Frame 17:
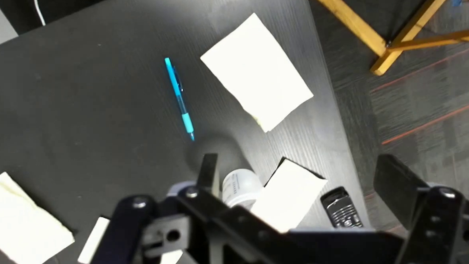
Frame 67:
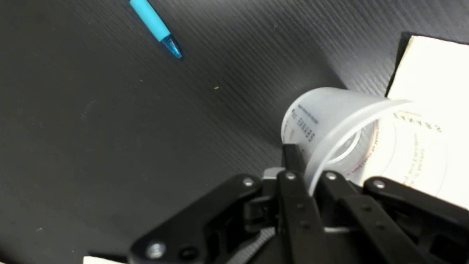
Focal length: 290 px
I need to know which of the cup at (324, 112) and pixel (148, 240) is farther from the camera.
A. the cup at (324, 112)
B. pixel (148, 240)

A

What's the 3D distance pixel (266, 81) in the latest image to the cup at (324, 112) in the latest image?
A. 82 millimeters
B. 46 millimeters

A

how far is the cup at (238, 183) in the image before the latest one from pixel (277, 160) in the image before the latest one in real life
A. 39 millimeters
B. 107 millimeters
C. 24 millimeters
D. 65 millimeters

B

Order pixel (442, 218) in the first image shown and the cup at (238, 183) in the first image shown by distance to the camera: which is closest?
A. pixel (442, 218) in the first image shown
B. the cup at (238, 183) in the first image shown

A

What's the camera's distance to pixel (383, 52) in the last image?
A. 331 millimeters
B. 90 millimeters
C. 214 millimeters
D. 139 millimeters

C

